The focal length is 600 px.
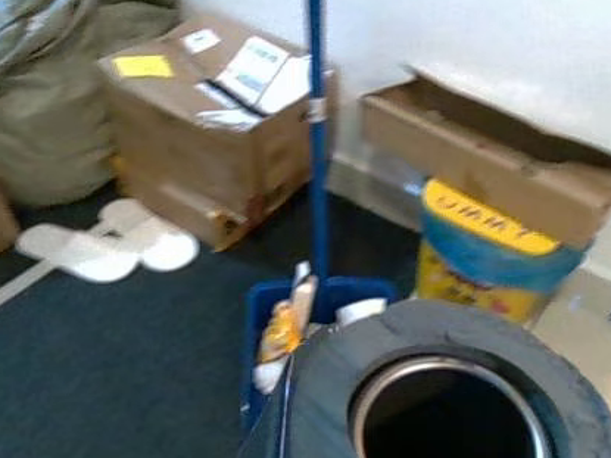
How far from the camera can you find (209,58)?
4.048ft

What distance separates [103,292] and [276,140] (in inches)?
16.92

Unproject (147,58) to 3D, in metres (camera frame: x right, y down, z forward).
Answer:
(-0.300, -0.325, 1.183)

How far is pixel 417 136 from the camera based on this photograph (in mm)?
962

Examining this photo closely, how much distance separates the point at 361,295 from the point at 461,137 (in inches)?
11.84

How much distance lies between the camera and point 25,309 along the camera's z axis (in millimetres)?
1110

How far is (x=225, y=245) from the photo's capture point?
120.6cm

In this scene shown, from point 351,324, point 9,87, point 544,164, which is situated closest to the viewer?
point 351,324

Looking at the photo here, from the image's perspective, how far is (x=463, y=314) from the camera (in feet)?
0.223

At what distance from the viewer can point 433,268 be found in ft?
3.351

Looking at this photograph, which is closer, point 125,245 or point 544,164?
point 544,164

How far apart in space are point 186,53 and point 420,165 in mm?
546

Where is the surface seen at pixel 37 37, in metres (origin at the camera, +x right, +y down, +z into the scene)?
(-0.477, -0.340, 1.114)

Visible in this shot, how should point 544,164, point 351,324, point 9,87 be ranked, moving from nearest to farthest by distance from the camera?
point 351,324
point 544,164
point 9,87

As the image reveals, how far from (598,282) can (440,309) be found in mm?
1154

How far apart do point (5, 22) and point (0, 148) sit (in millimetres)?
224

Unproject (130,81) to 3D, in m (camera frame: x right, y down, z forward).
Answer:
(-0.314, -0.264, 1.114)

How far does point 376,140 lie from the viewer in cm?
102.3

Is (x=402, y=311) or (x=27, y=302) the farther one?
(x=27, y=302)

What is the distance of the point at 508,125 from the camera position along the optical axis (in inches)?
38.25

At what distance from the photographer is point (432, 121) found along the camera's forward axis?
0.969m

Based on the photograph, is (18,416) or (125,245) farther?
(125,245)

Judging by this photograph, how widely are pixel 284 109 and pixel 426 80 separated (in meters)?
0.251
